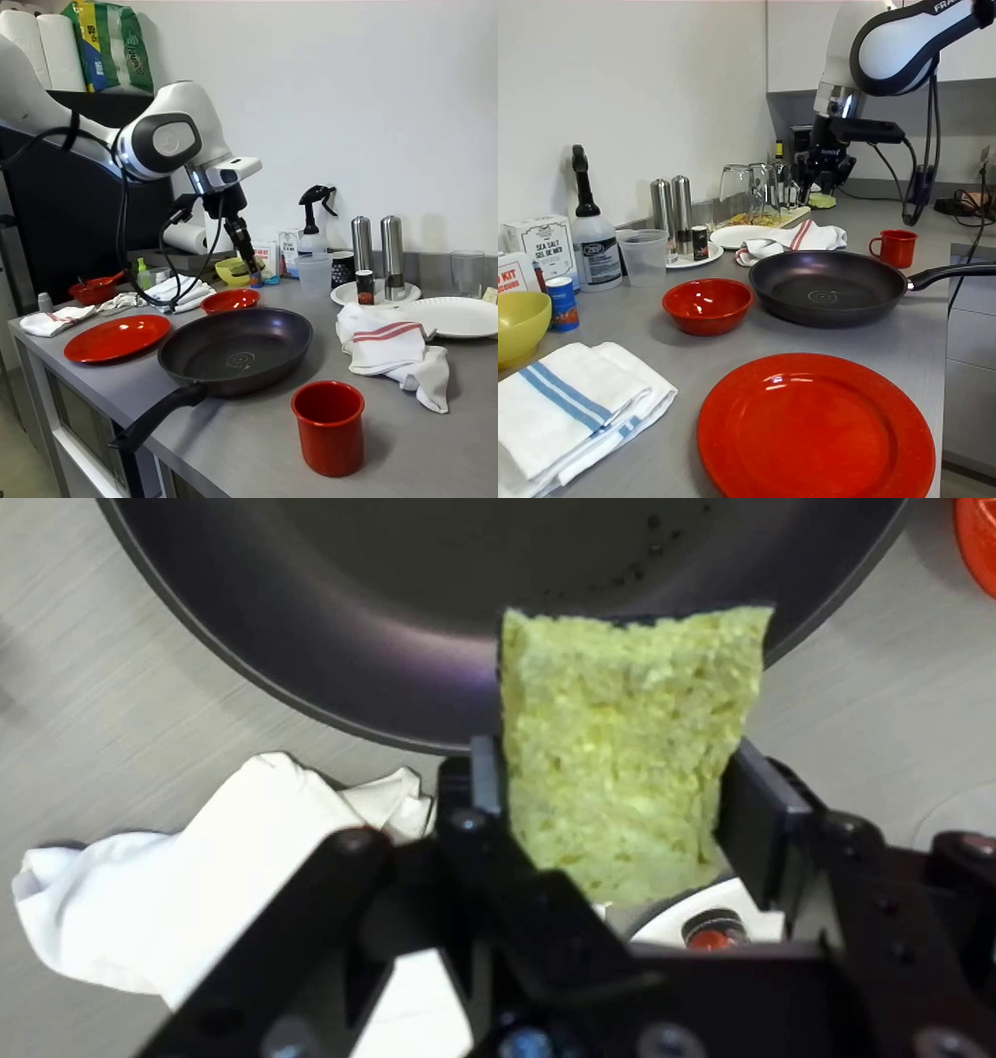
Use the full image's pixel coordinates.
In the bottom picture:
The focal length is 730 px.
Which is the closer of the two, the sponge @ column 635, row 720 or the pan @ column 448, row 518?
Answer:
the sponge
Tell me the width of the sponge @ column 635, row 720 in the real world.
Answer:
46 millimeters
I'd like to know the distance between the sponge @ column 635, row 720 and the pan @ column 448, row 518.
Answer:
204 millimeters
